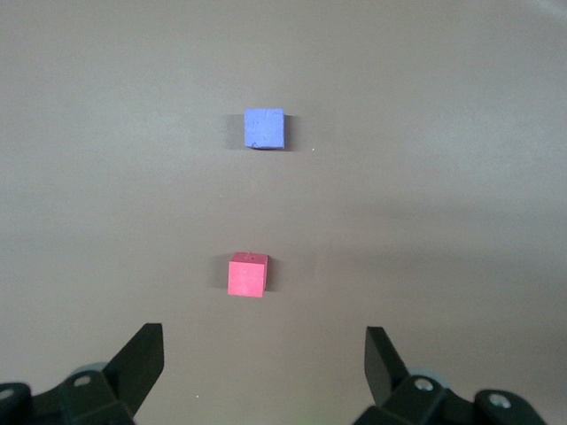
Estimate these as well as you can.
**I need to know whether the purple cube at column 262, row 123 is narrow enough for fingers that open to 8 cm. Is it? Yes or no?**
yes

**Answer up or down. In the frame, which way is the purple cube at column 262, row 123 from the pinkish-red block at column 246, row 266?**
up

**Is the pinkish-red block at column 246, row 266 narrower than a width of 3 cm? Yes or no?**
no

